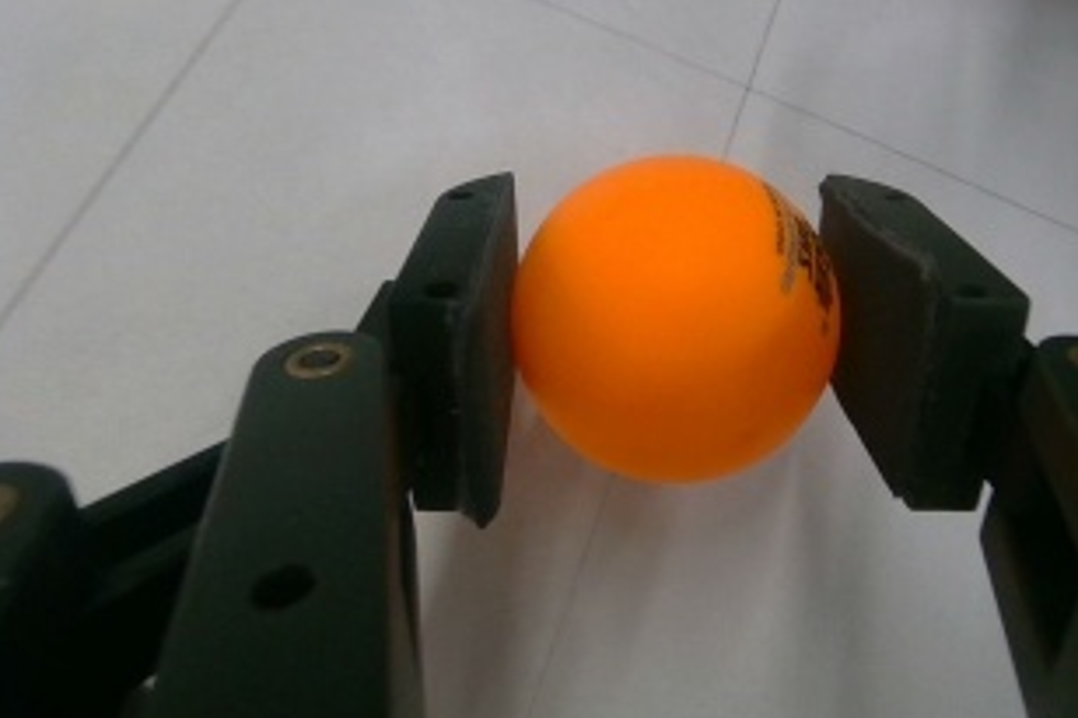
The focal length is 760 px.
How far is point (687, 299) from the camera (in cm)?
7.1
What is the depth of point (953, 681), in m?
0.118
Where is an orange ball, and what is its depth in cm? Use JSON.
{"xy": [673, 299], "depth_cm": 7.2}
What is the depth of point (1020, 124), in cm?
16.2
